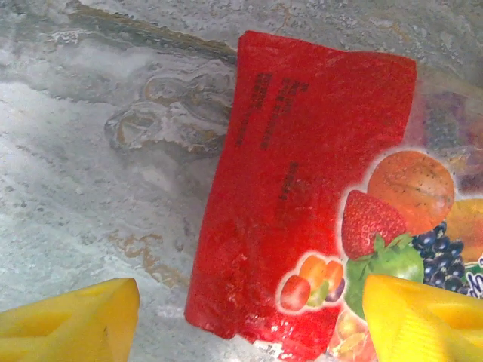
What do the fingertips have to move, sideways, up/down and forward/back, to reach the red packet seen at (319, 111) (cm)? 2.9 right, 4.5 up, 5.4 forward
